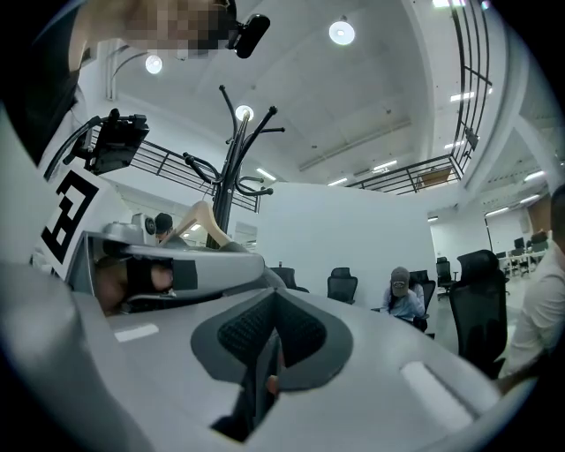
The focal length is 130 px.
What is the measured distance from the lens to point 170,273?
0.205 ft

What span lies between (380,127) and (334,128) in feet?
5.78

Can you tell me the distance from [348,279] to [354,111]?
494.9cm

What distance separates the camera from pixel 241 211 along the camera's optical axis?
3996 millimetres

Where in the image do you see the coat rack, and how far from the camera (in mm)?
(231, 159), 386 mm

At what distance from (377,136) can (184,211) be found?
704.0 cm

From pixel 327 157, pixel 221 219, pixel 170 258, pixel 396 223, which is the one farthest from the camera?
pixel 327 157

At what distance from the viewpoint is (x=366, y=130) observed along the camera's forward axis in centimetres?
380.0

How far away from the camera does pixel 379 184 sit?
136.76 inches

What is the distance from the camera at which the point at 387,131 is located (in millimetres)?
3496

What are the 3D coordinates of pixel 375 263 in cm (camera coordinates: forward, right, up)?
(165.0, 136.5, -58.4)

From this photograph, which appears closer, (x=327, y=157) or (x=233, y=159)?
(x=233, y=159)

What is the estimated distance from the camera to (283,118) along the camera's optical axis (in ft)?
12.87

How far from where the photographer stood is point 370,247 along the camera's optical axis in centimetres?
176.0

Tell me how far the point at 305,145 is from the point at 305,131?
0.65m

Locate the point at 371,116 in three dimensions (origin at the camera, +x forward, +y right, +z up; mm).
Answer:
(3240, 3023, 3598)

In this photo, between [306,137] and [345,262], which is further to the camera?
[306,137]

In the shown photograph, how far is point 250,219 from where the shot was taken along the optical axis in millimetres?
4123
